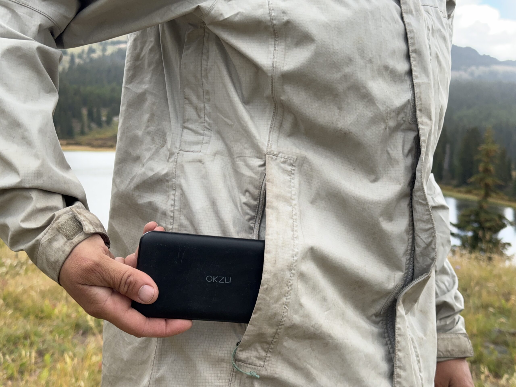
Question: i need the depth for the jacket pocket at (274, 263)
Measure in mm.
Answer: roughly 499 mm

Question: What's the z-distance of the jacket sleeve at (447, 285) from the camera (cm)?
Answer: roughly 74.8 cm

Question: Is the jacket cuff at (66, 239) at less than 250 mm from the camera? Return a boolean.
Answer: false

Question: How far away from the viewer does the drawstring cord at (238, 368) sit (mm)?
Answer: roughly 515 mm

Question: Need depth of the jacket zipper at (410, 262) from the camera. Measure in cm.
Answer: roughly 57.6 cm

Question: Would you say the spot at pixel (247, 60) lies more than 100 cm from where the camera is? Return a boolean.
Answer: false

